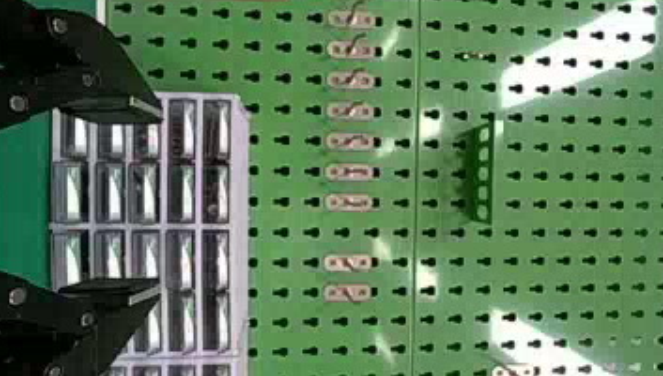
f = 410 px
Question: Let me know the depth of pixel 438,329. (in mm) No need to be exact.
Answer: Around 760 mm.

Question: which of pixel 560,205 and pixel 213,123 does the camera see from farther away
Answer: Pixel 560,205.

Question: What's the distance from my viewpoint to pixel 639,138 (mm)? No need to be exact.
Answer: Around 797 mm.

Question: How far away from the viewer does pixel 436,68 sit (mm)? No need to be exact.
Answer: Around 760 mm.

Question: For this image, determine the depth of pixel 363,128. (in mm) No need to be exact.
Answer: Around 746 mm.

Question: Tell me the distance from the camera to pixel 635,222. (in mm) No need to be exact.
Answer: Around 797 mm.

